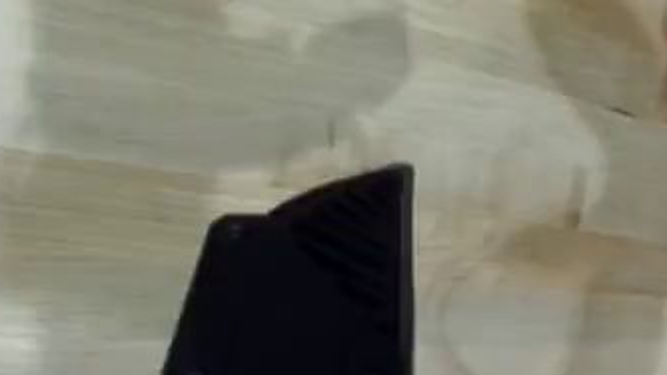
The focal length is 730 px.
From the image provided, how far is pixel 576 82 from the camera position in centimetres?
48.2

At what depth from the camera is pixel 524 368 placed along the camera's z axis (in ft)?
1.726

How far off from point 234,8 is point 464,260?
22.1 cm

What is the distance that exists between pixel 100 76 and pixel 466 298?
27.0cm

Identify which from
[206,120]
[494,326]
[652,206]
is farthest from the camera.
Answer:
[652,206]

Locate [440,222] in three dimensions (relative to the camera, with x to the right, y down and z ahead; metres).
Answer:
(0.069, 0.022, 0.462)

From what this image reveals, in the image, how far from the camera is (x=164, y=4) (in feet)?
1.185

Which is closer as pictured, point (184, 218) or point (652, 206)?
point (184, 218)

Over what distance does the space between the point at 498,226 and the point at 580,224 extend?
7.6cm

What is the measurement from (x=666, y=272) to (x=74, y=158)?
1.479 feet

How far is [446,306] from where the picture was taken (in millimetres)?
483

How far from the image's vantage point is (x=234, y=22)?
0.377m

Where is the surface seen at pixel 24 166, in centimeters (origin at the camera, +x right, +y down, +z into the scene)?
(-14.1, -1.0, 35.5)

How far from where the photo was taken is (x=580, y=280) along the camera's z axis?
530 mm

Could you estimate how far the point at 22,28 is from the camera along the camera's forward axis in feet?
1.114

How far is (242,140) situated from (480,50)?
0.159 m

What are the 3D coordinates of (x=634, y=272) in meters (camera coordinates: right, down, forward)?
(0.236, 0.067, 0.553)

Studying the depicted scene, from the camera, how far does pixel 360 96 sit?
41.7 centimetres

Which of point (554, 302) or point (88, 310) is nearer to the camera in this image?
point (88, 310)

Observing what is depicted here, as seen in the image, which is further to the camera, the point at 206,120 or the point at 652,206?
the point at 652,206

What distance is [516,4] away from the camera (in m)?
0.446

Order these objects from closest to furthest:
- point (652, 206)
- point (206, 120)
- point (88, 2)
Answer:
1. point (88, 2)
2. point (206, 120)
3. point (652, 206)

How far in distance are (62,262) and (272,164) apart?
0.372 feet
